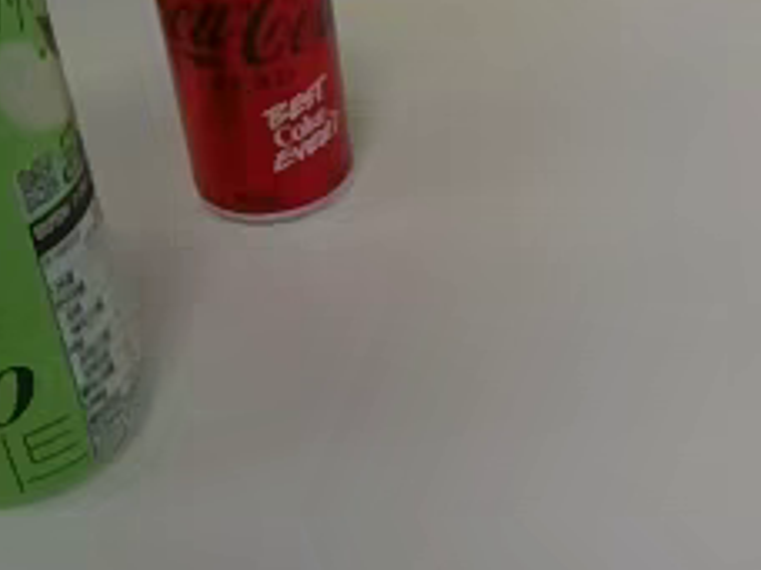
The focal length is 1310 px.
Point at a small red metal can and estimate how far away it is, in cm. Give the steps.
Location: (251, 38)
Edges: (168, 51), (336, 23)
Size in the image = √((336 − 168)² + (51 − 23)²) = 170 px
Actual size ≈ 5.0 cm
Depth = focal length × actual size ÷ size in the image = 1310 × 5.0 ÷ 170 = 38.5 cm
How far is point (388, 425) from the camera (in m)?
0.333
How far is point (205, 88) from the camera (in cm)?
38.8
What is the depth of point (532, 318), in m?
0.364
